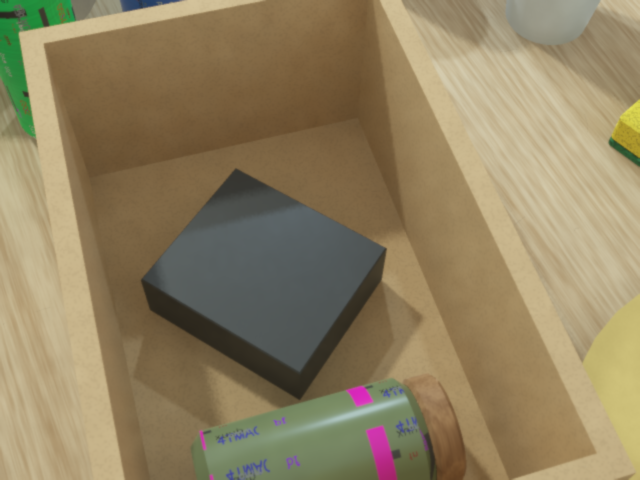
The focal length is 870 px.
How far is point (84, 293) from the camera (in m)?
0.37
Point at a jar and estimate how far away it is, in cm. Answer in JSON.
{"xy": [342, 438], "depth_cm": 39.9}
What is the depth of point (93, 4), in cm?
63.3
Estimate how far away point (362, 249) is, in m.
0.48
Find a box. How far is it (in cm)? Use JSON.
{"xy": [265, 281], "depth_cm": 46.9}
